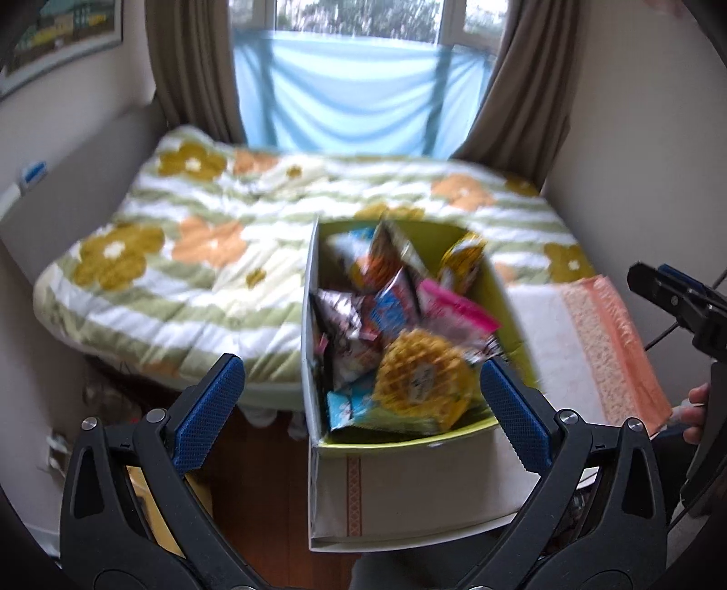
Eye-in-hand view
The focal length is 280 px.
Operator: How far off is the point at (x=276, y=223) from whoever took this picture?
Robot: 86.6 cm
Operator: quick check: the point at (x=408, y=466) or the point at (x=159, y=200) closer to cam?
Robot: The point at (x=408, y=466)
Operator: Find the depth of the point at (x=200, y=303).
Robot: 62.0 cm
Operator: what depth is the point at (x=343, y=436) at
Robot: 25.5 cm
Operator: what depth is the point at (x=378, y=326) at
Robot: 27.2 cm
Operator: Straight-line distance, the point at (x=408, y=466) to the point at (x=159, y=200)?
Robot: 99.0 cm
